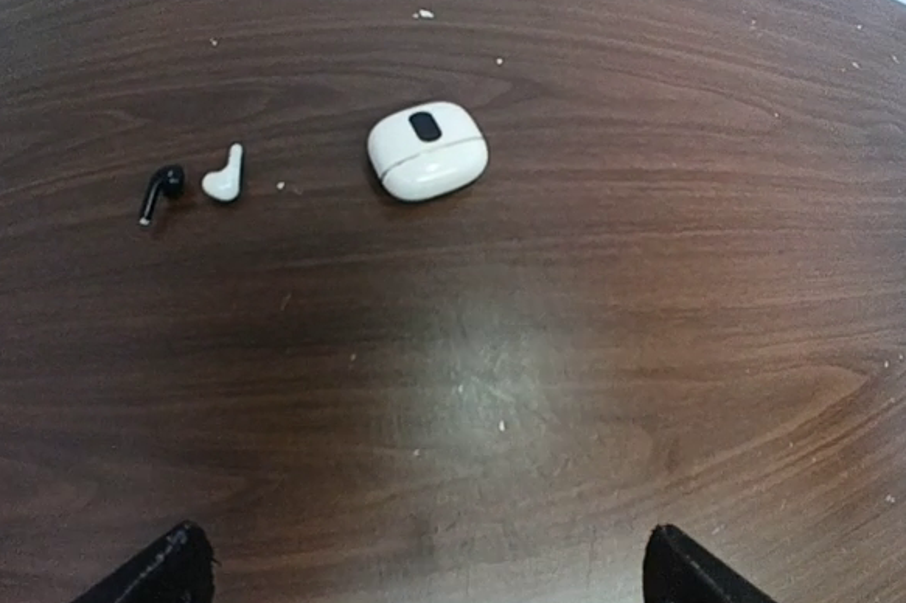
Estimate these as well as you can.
Query: camera frame: the location of the smooth white case at [417, 170] relative to the white earbud at [224, 182], as left/right, up/down, forward/back distances? Answer in cm.
Result: right: 9.1, then up: 0.3, then back: 0.1
Query: Quick one: is the black earbud at [168, 177] right or left of the gripper in the frame?
Result: left
Query: Which vertical direction, in this photo, should the gripper move to close the distance between itself and the black earbud at [168, 177]?
Result: up
